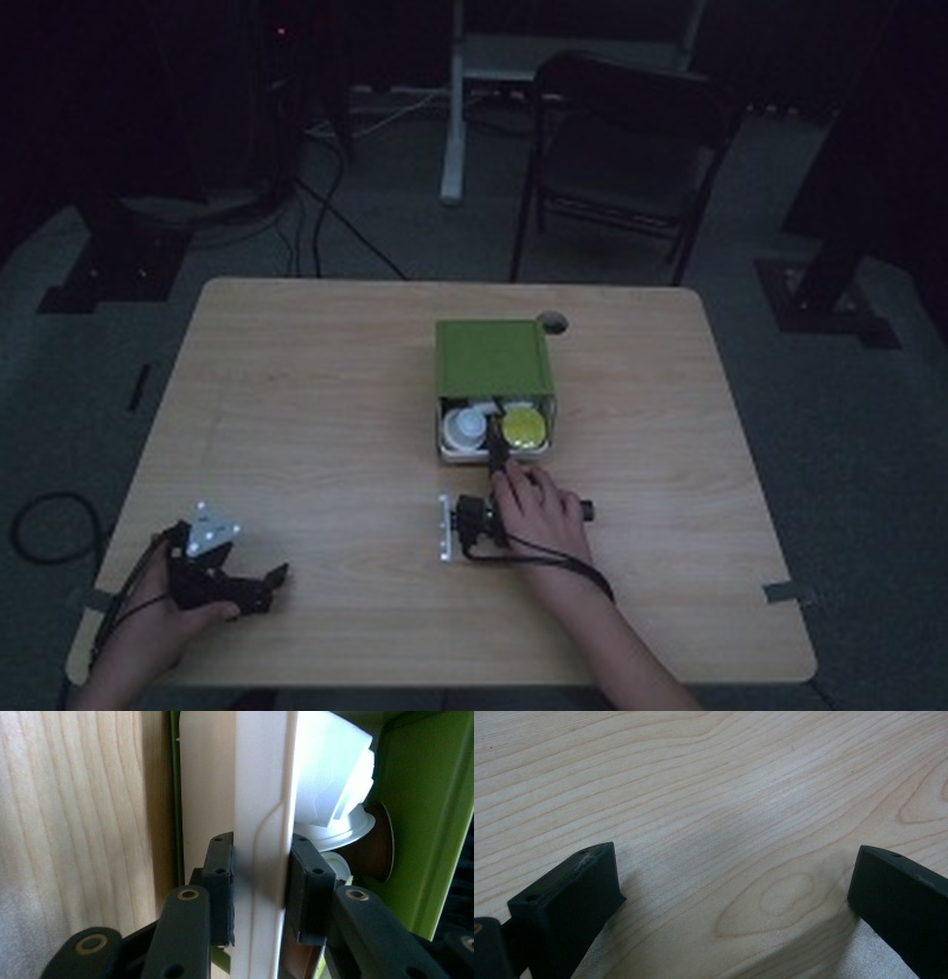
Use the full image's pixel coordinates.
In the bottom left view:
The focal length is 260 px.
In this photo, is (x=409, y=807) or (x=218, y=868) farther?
(x=409, y=807)

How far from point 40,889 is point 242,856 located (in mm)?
59

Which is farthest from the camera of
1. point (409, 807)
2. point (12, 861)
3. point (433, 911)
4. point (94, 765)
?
point (409, 807)

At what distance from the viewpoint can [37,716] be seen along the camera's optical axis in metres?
0.062

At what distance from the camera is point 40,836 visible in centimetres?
6.7

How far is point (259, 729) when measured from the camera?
0.238ft

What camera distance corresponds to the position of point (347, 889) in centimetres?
7.1

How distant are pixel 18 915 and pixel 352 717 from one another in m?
0.196

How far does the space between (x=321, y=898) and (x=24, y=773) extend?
83 mm

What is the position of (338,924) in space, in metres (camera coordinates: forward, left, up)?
(0.066, -0.026, -0.020)

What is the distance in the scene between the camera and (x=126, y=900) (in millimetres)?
106

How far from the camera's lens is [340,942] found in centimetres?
6.7

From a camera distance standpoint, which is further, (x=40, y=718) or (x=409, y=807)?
(x=409, y=807)

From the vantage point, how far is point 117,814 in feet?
0.312

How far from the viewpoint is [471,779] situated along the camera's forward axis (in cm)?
10.1

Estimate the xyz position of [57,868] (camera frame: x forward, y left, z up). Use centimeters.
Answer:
(7.3, 5.2, -0.7)

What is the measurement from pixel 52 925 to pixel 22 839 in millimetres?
27
